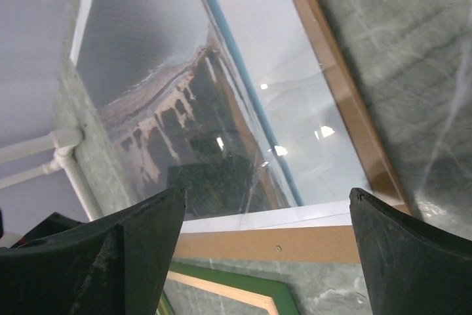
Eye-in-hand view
Question: Is the tool tip left of the wooden strip at column 323, row 244?
Answer: Yes.

Question: How far off is the wooden strip at column 323, row 244 from whoever took this picture, in inches? No need to be exact.
Answer: 8 inches.

